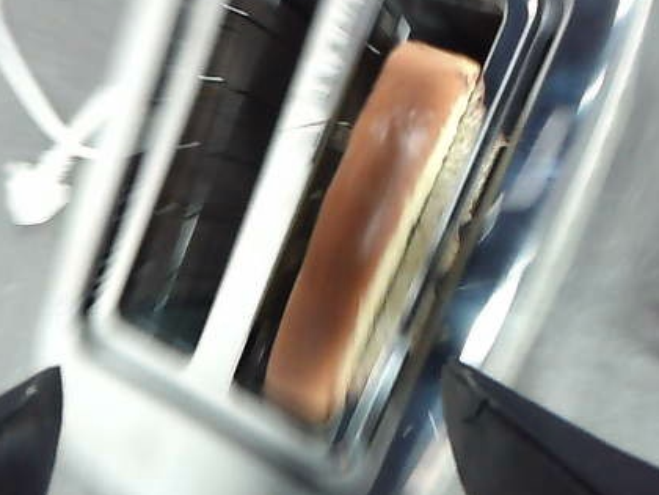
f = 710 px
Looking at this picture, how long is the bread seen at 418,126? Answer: about 115 millimeters
